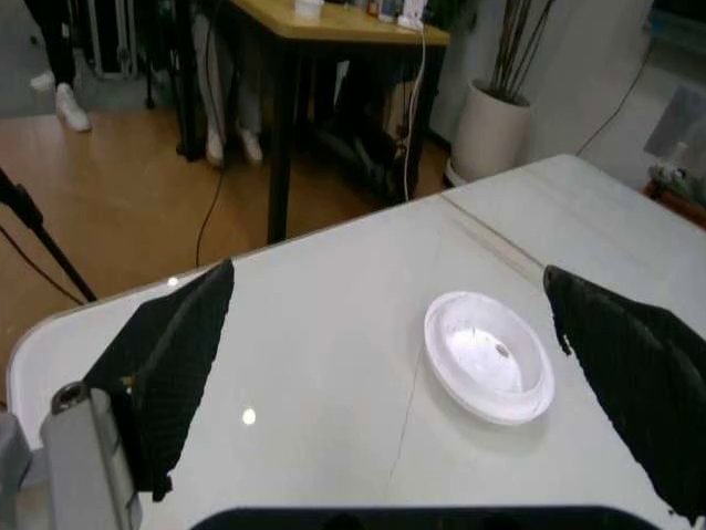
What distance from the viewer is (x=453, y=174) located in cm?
215.6

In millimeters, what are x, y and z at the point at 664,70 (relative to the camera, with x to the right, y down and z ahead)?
(1484, -695, 1691)

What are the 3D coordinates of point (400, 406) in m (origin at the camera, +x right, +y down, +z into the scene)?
(0.030, 0.067, 0.224)

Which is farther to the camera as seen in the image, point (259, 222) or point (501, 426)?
point (259, 222)

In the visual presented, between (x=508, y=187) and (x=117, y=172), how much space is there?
182.3cm

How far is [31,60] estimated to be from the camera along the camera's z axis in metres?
2.114

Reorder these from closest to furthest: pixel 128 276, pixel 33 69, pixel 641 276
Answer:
pixel 641 276, pixel 128 276, pixel 33 69

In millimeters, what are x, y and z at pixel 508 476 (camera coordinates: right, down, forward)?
(92, 94, 209)

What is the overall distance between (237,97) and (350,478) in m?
1.881

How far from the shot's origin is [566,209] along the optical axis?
1.558 ft

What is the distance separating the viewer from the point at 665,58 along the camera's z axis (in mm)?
1684

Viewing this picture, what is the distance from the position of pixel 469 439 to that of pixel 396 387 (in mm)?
50

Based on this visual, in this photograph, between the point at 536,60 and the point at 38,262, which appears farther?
the point at 536,60

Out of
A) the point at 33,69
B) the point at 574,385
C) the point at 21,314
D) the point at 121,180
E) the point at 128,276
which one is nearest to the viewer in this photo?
the point at 574,385

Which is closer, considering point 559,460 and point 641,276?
point 559,460

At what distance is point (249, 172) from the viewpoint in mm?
1928

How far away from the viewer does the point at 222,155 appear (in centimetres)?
184.8

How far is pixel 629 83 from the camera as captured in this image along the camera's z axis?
180.3 centimetres

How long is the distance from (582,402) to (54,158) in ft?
7.093

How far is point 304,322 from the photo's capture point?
0.832ft

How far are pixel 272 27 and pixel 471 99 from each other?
52.66 inches

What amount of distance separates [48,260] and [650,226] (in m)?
1.701

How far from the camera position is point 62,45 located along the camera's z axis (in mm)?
1856
